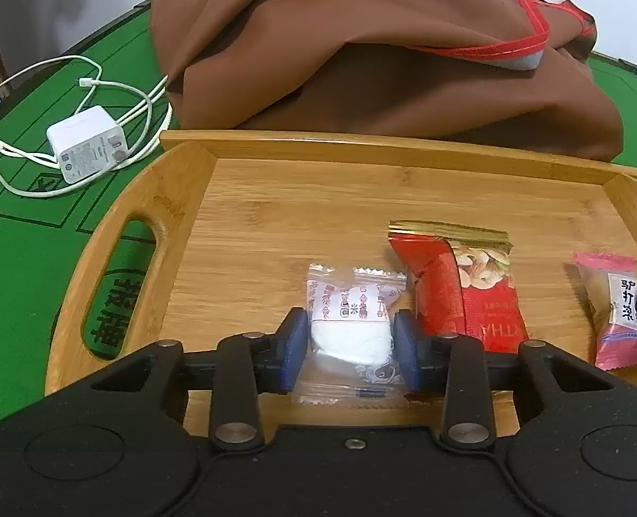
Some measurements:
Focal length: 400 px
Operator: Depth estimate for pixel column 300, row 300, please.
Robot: Somewhere near 0.191 m.
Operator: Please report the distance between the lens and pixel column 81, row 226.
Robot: About 0.232 m.
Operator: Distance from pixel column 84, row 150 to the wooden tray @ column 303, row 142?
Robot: It comes to 0.162 m.
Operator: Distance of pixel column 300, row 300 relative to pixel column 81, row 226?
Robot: roughly 0.161 m
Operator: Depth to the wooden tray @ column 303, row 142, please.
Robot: Roughly 0.248 m from the viewpoint.
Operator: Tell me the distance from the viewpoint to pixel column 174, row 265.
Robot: Estimated at 0.200 m.
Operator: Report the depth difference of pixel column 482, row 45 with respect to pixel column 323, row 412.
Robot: Pixel column 482, row 45 sits 0.049 m further back.
